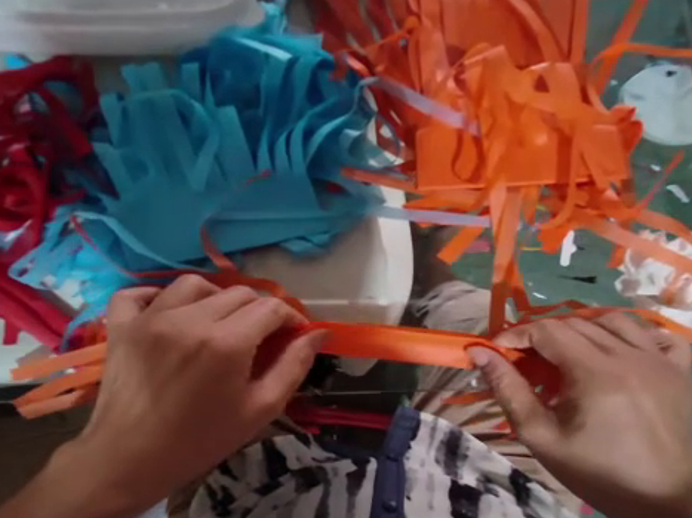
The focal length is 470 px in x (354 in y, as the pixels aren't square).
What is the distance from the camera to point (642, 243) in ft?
0.952

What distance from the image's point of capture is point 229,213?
0.938 feet

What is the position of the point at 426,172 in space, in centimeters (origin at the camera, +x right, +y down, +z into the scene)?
(4.8, -6.8, 29.7)

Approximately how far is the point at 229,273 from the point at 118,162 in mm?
102

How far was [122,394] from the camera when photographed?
7.81 inches

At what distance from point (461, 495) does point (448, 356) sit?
0.245 m

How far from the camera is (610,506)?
0.199 metres

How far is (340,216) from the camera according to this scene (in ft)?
0.974

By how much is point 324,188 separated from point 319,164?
0.062 ft

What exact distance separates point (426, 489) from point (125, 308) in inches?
13.37

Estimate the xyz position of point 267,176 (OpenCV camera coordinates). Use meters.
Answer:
(-0.047, -0.064, 0.290)

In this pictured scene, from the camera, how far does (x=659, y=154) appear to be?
129.2 centimetres

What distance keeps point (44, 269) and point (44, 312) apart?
34 millimetres

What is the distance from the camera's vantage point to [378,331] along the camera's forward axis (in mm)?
264

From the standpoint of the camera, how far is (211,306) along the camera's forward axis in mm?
228

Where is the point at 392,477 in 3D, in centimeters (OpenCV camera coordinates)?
(4.2, 26.4, 39.2)

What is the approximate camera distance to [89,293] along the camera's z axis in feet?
0.860
